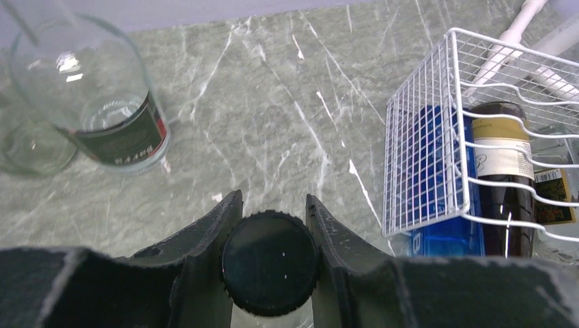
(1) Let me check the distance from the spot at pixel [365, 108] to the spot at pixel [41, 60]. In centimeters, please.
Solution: 36.9 centimeters
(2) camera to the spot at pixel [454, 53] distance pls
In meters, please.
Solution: 0.292 meters
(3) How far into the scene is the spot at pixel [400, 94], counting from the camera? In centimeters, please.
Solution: 40.3 centimeters
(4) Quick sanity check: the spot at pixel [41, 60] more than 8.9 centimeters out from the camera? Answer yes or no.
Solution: yes
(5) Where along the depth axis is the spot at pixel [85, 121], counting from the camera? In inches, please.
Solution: 9.1 inches
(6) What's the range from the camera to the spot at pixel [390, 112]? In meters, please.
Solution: 0.423 meters
